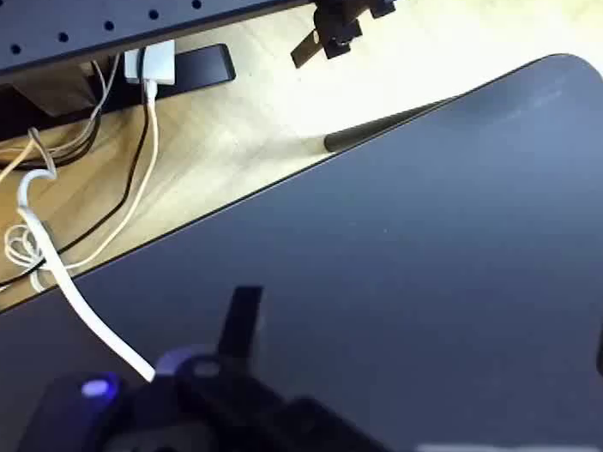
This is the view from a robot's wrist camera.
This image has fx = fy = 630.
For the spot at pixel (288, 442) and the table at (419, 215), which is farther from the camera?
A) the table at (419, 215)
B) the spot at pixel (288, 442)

A) the table at (419, 215)

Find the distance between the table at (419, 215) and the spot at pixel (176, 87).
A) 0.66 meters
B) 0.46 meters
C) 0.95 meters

C) 0.95 meters

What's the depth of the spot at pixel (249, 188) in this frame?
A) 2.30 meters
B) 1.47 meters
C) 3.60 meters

B) 1.47 meters

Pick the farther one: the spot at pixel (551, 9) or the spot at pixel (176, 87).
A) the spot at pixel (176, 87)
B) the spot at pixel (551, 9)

B) the spot at pixel (551, 9)

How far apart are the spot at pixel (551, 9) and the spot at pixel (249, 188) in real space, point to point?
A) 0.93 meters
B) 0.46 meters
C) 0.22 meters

A) 0.93 meters

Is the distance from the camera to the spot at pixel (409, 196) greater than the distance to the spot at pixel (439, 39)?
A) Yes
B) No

B) No

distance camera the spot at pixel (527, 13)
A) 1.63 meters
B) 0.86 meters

A) 1.63 meters

